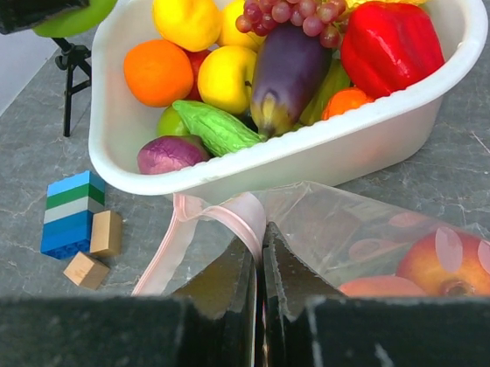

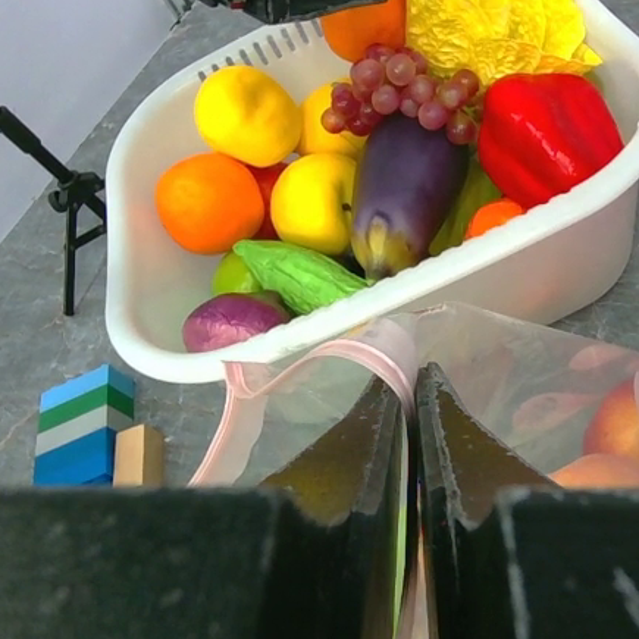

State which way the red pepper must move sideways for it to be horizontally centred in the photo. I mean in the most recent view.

Left

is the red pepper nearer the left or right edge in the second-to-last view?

Right

